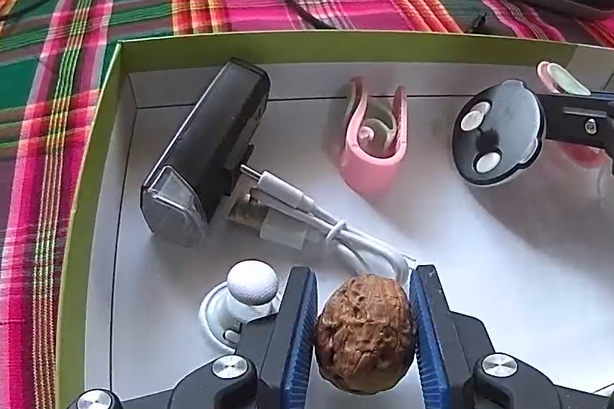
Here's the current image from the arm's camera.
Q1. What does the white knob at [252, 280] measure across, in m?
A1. 0.012 m

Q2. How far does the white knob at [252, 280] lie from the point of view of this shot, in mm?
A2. 103 mm

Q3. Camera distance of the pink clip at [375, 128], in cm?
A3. 16.8 cm

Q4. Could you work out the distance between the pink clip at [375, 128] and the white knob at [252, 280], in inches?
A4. 3.3 in

